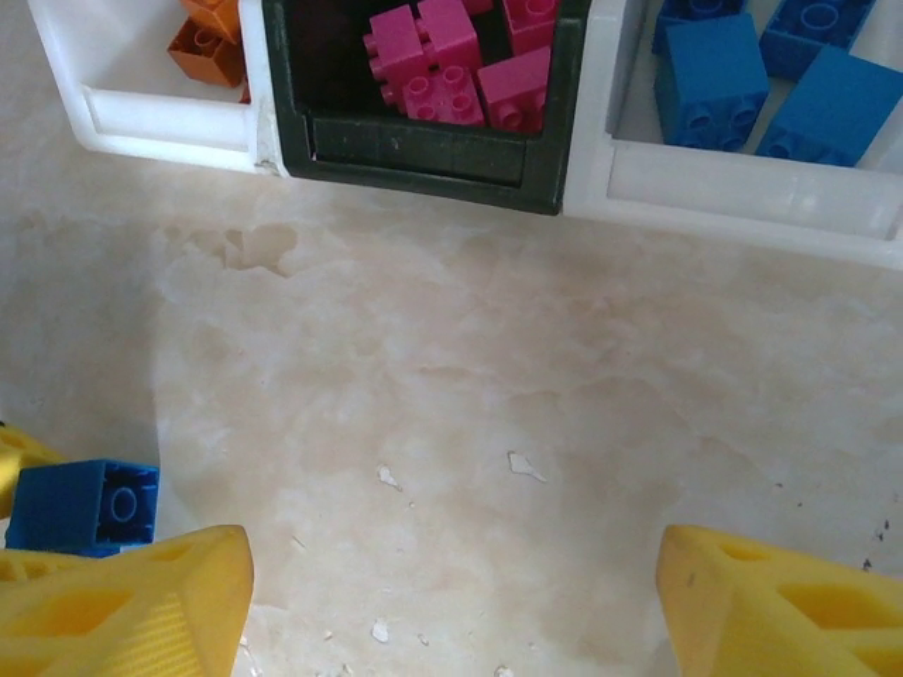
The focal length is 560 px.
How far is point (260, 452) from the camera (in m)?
0.23
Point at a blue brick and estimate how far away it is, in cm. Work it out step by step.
Location: (828, 120)
Edges: (794, 89), (871, 141)
Apparent size = √((871 - 794)² + (141 - 89)²) = 93 px
Physical size ≈ 3.2 cm
Depth = focal length · physical size / apparent size = 560 · 3.2 / 93 = 19.3 cm
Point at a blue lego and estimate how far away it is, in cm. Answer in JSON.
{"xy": [89, 508], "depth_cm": 20.3}
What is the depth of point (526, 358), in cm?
22.1
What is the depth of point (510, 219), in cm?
24.4
